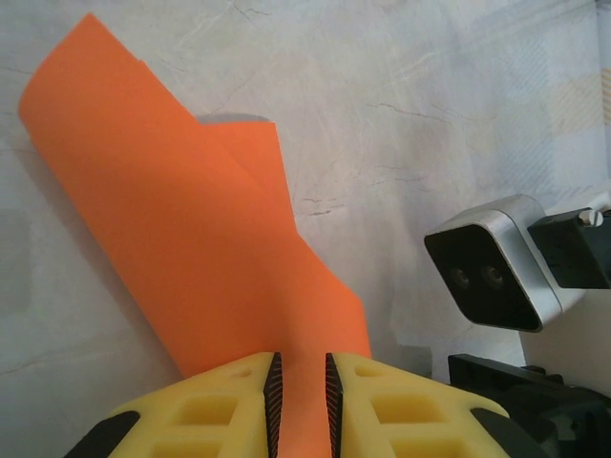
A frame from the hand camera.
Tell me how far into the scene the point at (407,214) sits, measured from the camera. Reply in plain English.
It's roughly 16.5 centimetres from the lens.
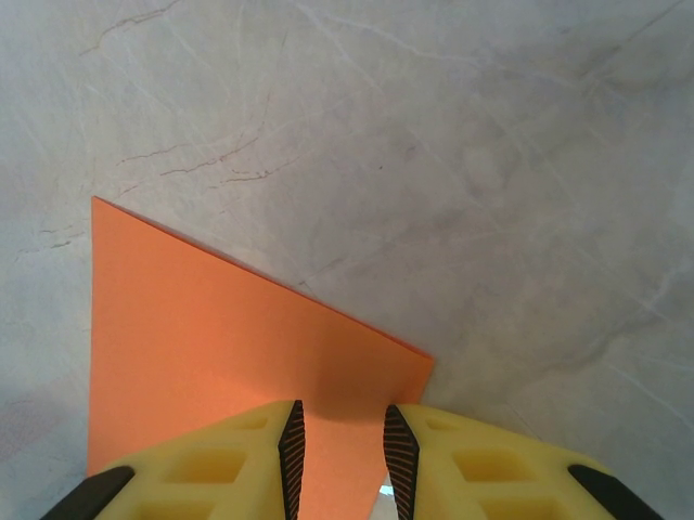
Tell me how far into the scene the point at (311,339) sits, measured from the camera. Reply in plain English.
It's roughly 9.4 centimetres from the lens.
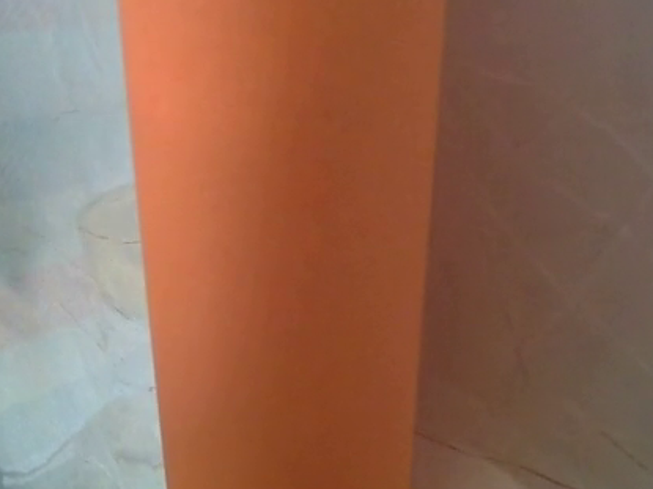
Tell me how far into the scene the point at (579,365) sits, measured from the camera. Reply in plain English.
It's roughly 8.5 centimetres from the lens.
